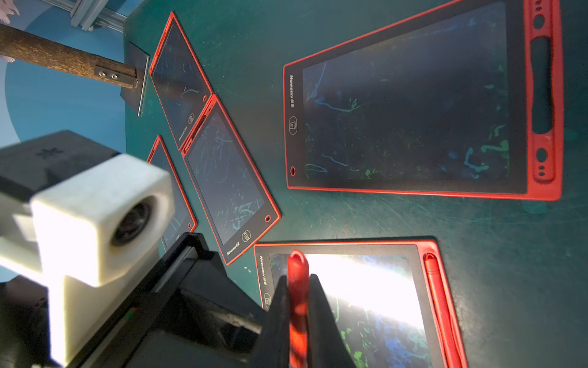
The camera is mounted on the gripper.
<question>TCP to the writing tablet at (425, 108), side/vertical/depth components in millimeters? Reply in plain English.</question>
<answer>107 mm to the right, 56 mm up and 121 mm forward to reach the writing tablet at (425, 108).</answer>
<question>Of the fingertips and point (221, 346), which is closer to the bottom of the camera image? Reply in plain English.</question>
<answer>Point (221, 346) is nearer the bottom of the camera image than the fingertips.</answer>
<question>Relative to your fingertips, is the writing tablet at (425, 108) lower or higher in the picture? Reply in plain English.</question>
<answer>In the picture, the writing tablet at (425, 108) appears higher than the fingertips.</answer>
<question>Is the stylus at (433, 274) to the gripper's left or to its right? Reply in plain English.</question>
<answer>Right, that's it.</answer>
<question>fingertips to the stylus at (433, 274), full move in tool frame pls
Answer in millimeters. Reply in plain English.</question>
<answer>Using the gripper's own axes, the move from the fingertips to the stylus at (433, 274) is 114 mm to the right, 62 mm down and 61 mm forward.</answer>
